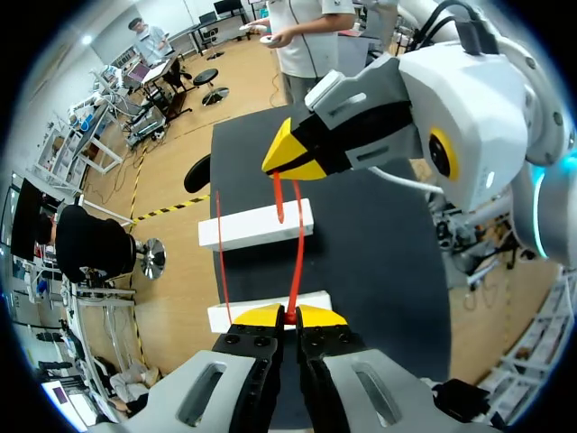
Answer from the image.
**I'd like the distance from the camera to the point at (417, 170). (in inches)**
53.8 inches.

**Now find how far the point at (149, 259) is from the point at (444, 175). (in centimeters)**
190.6 centimeters.

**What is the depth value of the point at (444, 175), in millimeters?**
69 millimeters.

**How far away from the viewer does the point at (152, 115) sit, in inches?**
61.4 inches.

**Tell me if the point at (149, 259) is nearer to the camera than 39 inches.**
No.

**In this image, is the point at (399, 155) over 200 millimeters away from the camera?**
No.

